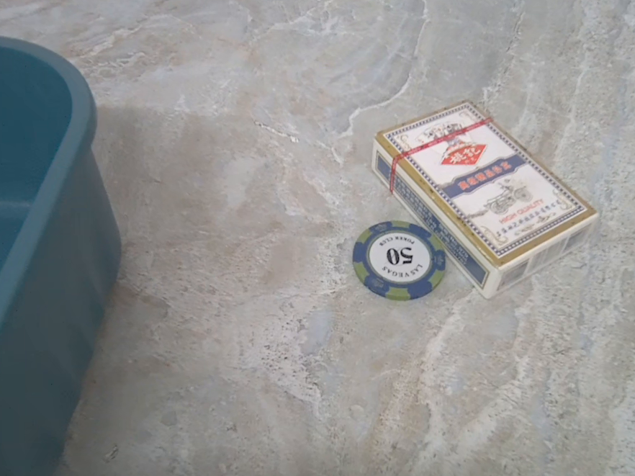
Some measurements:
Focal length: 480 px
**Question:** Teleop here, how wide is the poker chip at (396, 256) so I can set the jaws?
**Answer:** About 4.0 cm.

